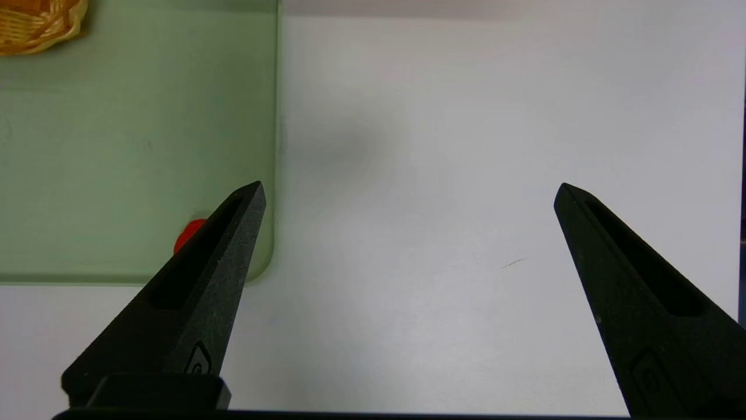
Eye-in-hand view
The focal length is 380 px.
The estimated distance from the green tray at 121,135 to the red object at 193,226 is 10 cm.
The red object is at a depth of 29 cm.
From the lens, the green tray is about 31 cm away.
